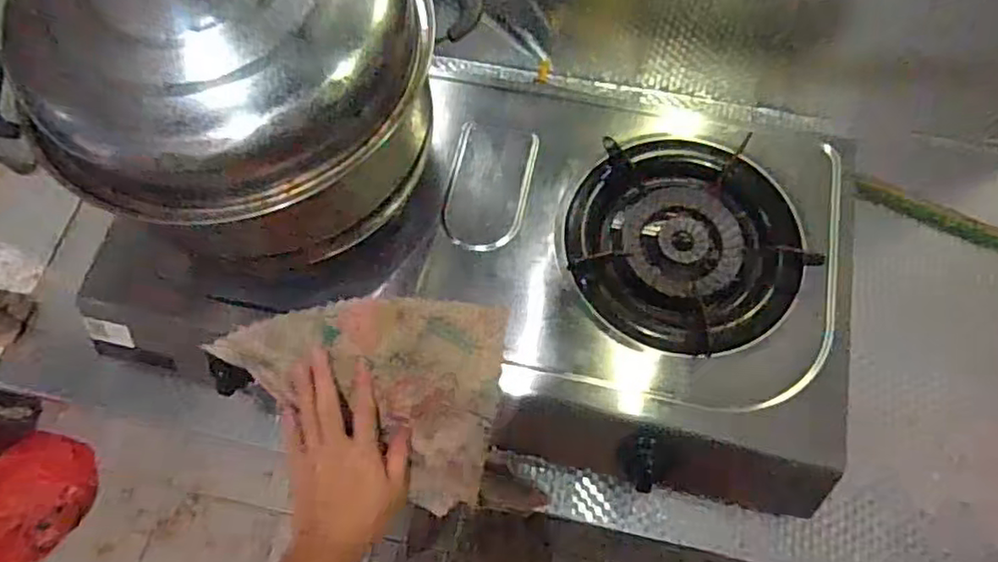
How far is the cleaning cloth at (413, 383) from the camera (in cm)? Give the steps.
Endpoints: (201, 347), (503, 347)
True span ≈ 29.2 cm
Apparent span = 503 − 201 = 302 px
Focal length ≈ 630 px
Distance = focal length × true span ÷ apparent span = 630 × 29.2 ÷ 302 = 60.9 cm
